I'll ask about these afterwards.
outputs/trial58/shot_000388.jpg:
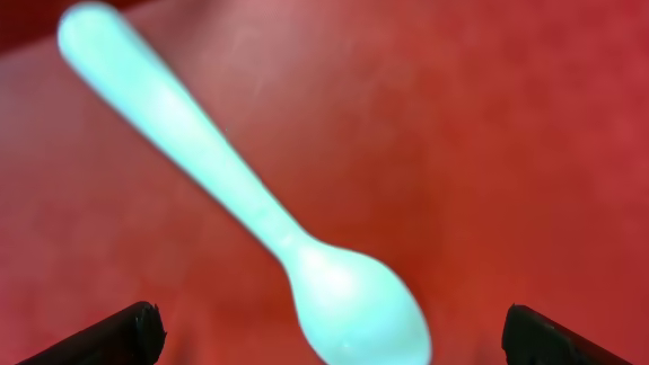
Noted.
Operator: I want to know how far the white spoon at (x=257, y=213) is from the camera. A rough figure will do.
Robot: 119 millimetres
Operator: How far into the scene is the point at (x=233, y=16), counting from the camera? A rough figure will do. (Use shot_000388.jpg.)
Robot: 127 millimetres
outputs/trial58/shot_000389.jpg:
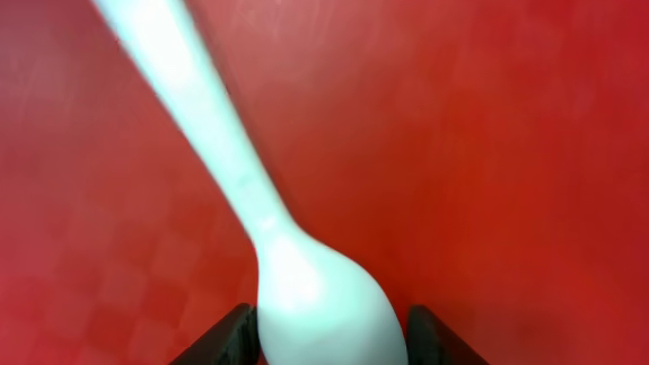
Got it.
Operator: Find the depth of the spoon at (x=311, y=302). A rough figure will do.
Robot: 92 millimetres
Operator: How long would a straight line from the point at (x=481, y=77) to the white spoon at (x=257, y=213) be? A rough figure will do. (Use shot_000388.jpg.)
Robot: 94 millimetres
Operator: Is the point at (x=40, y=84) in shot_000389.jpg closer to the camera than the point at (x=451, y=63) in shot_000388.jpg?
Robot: yes
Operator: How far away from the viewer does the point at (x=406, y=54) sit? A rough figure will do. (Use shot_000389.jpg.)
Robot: 100 millimetres
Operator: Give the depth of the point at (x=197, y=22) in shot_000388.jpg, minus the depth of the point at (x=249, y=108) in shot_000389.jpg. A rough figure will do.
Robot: 24 millimetres
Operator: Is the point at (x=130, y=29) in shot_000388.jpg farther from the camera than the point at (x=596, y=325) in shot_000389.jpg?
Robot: yes
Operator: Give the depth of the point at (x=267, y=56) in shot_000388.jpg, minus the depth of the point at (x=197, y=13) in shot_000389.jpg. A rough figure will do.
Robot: 24 millimetres
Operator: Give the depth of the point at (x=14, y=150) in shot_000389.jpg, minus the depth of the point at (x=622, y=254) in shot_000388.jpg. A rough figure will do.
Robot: -27 millimetres
